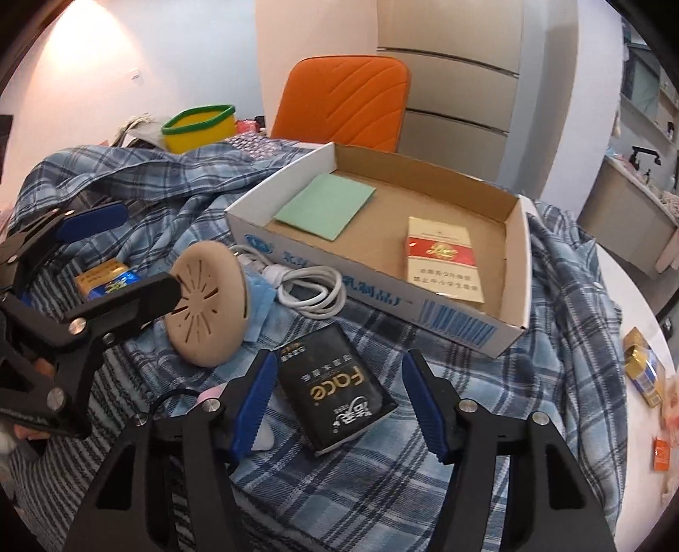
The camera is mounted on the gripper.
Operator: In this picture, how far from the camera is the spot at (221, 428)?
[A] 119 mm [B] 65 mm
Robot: B
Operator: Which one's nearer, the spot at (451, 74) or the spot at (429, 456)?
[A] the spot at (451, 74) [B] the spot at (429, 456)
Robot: B
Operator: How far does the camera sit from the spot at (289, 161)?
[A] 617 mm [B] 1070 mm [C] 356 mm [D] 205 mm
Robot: C
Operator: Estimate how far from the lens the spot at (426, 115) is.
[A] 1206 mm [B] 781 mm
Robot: B
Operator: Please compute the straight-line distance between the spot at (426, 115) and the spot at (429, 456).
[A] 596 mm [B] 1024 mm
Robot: B
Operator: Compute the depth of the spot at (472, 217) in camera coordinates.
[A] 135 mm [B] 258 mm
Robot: B
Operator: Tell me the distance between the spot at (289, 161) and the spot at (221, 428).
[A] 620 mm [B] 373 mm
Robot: B
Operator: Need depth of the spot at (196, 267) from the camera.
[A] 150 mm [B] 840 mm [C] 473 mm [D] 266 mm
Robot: A
